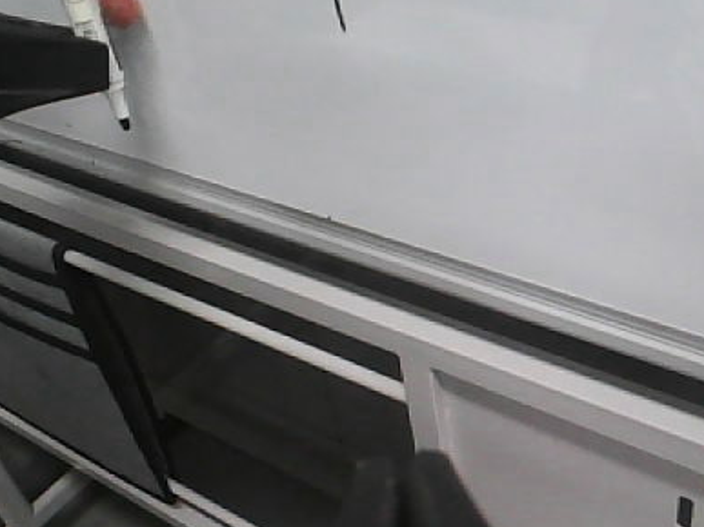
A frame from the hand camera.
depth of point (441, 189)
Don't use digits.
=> Fourteen inches
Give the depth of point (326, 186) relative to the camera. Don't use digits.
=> Sixteen inches
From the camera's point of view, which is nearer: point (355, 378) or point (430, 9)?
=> Point (430, 9)
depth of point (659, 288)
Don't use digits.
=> Thirteen inches
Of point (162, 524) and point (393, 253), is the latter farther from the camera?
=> No
